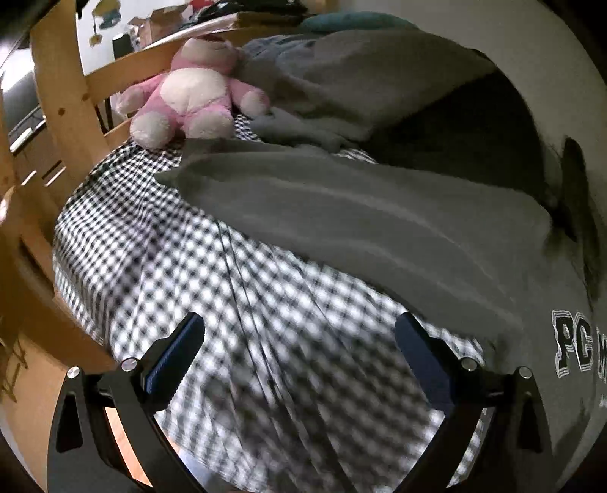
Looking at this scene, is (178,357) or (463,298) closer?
(178,357)

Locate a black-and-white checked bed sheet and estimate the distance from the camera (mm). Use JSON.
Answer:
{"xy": [235, 303], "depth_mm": 167}

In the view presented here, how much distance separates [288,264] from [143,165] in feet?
0.988

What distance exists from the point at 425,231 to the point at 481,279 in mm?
68

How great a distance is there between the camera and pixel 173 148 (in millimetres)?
320

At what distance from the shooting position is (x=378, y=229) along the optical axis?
0.191 m

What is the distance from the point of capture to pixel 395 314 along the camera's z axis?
0.556ft

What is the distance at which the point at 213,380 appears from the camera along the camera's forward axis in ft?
0.443

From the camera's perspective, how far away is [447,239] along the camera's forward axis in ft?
0.602

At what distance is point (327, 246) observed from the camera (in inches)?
7.39

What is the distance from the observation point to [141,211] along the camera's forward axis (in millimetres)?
235

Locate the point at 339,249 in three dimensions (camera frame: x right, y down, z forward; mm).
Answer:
(31, -2, 185)

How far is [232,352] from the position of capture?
0.481ft

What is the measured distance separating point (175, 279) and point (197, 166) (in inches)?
5.88

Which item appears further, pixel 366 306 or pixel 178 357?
pixel 366 306

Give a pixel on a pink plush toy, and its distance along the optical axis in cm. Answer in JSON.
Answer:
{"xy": [190, 99], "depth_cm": 31.0}

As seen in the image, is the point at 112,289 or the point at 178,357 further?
the point at 112,289

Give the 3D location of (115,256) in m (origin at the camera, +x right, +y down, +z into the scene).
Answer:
(-0.197, 0.004, 0.192)

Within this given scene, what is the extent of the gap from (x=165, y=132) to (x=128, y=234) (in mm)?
208
